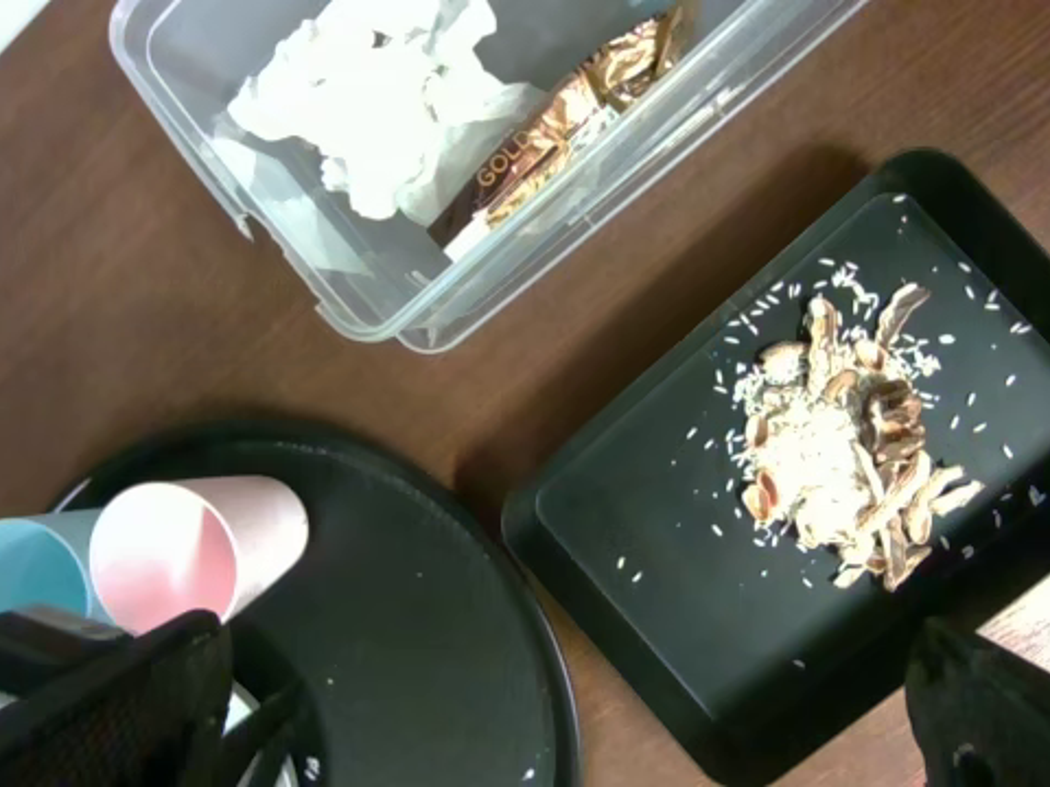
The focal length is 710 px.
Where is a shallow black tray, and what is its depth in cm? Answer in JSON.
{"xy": [733, 613], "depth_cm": 36.9}
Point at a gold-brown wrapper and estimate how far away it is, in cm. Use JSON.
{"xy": [617, 75], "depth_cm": 33.8}
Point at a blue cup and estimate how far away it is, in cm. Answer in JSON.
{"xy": [18, 567], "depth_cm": 35.5}
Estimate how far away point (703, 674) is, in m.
0.373
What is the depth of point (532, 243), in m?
0.360
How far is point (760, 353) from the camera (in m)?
0.361
